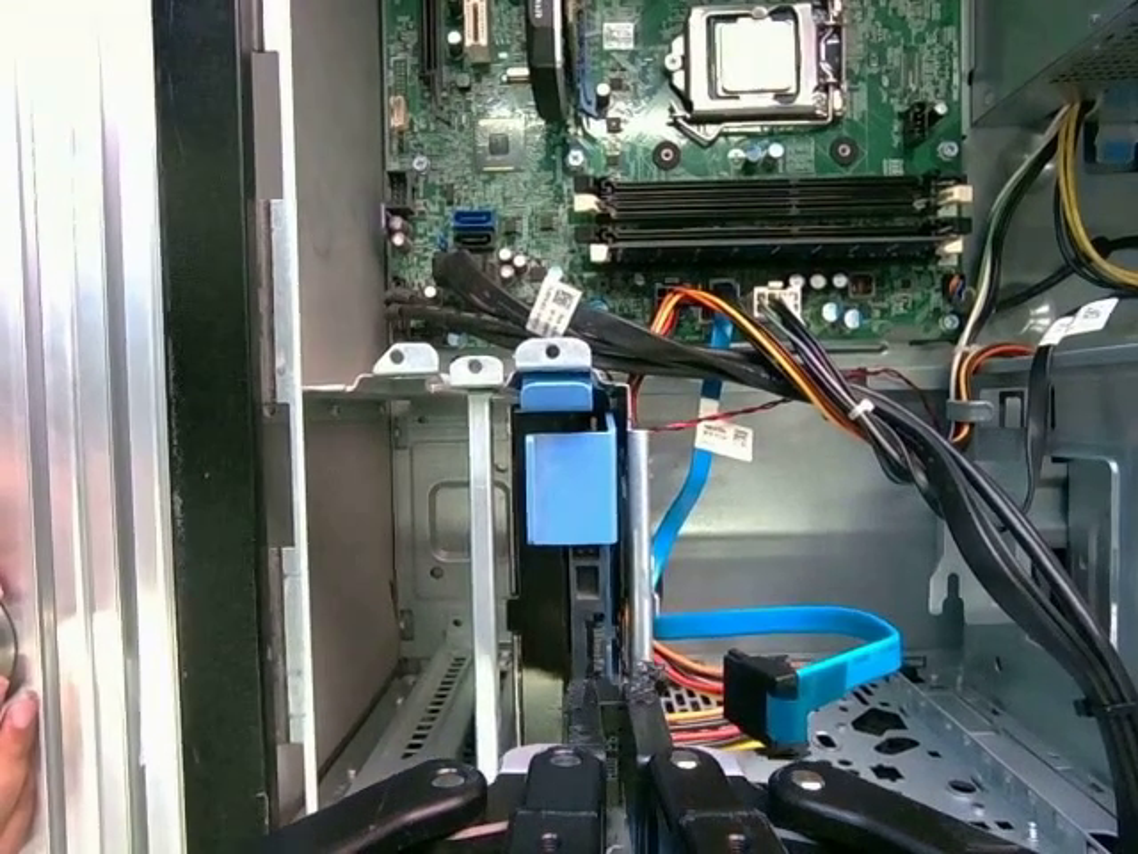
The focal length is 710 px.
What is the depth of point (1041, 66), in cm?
25.7
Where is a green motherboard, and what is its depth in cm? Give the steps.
Position in the image: (468, 137)
Edge pixels: (388, 170), (961, 170)
Apparent span = 961 - 388 = 573 px
True span ~ 24.0 cm
Distance from the camera = focal length * true span / apparent span = 710 * 24.0 / 573 = 29.7 cm
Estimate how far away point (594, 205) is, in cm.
28.2
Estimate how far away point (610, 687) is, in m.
0.16
